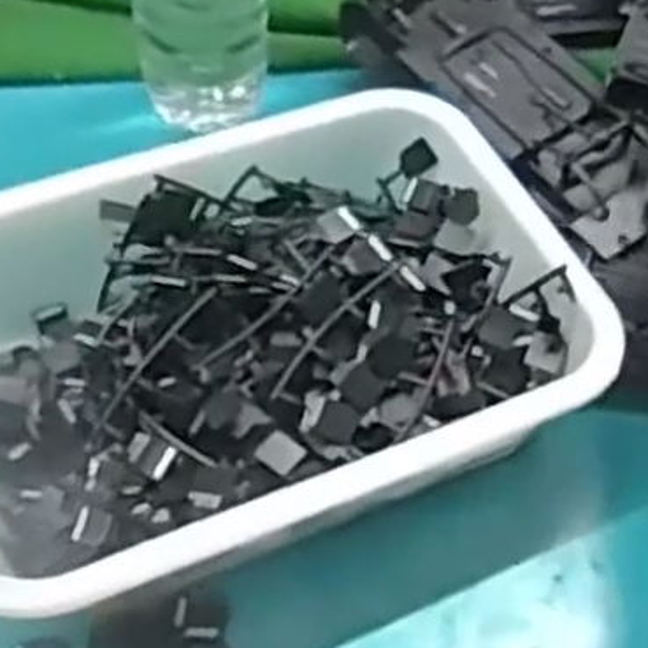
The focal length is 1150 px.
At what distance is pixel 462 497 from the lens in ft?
1.472

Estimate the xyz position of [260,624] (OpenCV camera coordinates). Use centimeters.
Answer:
(-2.2, 10.8, 41.7)

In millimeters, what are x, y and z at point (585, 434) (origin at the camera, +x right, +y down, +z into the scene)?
(107, 45, 461)

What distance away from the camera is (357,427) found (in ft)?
1.360

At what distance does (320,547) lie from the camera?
1.427 feet

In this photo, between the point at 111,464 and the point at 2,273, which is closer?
the point at 111,464

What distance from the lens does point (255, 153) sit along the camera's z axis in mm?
501

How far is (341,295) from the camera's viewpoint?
418 millimetres

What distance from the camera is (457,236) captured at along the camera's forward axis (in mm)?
463

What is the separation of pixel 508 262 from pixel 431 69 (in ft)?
0.426

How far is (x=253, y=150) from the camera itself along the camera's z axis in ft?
1.643

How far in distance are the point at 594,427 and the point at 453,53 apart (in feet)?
0.662

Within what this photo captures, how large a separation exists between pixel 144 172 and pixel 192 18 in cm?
9.3

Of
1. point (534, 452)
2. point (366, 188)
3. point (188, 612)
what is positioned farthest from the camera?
point (366, 188)

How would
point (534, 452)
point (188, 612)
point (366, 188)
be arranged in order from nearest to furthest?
point (188, 612)
point (534, 452)
point (366, 188)

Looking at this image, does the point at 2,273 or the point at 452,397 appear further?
the point at 2,273

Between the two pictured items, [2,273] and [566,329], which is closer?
[566,329]

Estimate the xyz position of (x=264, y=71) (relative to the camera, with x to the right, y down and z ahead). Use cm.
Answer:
(-2.8, -12.3, 58.1)

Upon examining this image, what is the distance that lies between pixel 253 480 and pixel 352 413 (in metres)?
0.042

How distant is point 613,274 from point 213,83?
0.217 metres

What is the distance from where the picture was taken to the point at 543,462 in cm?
45.7

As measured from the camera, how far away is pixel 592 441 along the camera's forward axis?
1.504 feet

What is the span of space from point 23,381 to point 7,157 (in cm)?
14.7
